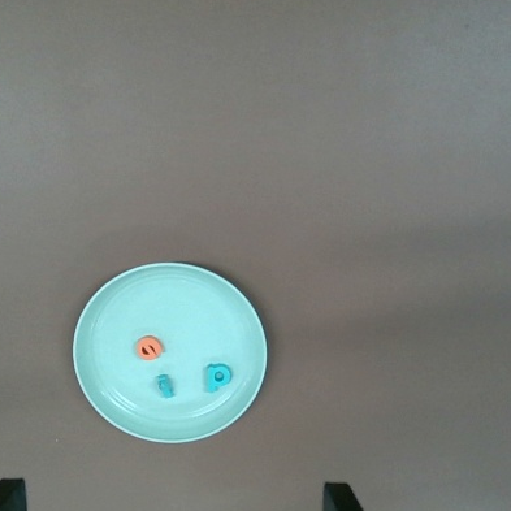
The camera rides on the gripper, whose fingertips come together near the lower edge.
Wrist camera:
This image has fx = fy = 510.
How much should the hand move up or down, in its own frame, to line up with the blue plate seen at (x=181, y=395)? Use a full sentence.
The up/down offset of the blue plate seen at (x=181, y=395) from the tool axis, in the gripper frame, is 79 mm down.

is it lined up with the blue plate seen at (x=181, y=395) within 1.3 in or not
Nope.

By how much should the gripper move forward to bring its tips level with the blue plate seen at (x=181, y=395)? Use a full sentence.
The approach-axis offset between the TCP and the blue plate seen at (x=181, y=395) is 381 mm.

